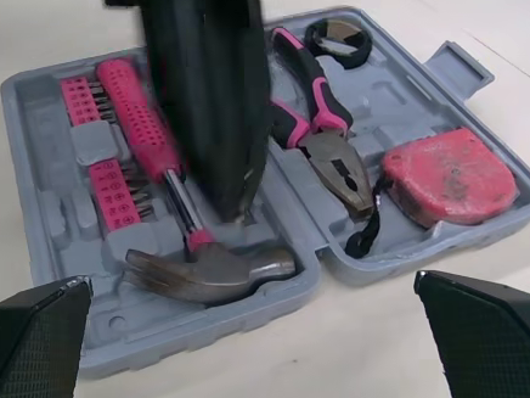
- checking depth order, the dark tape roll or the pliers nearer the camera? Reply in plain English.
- It's the pliers.
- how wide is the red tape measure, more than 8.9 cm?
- Nope.
